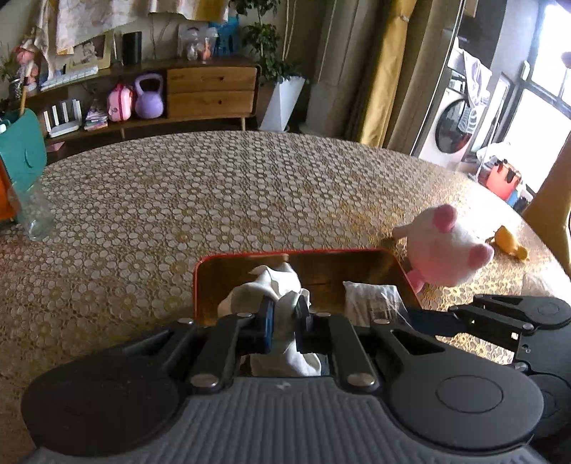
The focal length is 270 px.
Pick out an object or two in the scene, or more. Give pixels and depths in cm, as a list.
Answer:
- crumpled white cloth [275, 286]: 15.5 cm
- gold-and-white flower-patterned cloth [221, 200]: 35.2 cm
- pale packet [371, 296]: 19.2 cm
- red-rimmed box [198, 282]: 19.4 cm

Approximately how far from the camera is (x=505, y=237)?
37.3 cm

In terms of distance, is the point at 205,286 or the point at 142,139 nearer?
the point at 205,286

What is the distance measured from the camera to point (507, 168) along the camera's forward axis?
5.480 ft

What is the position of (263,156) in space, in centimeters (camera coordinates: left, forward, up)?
(3.3, 45.3, 14.2)

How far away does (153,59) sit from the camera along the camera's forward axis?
1225mm

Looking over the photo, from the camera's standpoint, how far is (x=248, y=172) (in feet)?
1.340

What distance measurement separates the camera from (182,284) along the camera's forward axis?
0.824ft

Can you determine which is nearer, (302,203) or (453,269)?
(453,269)

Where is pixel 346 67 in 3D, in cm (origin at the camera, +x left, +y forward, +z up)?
(-37.4, 130.7, 100.2)

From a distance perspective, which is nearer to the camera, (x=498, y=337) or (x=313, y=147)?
(x=498, y=337)

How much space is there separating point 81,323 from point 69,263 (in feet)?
0.277

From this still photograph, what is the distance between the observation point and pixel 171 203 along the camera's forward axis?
333mm

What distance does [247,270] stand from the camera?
22.3 centimetres

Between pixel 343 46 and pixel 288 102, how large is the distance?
0.497m

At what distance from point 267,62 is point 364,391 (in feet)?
5.178

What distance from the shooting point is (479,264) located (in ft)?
0.795

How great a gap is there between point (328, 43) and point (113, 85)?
128.3 cm
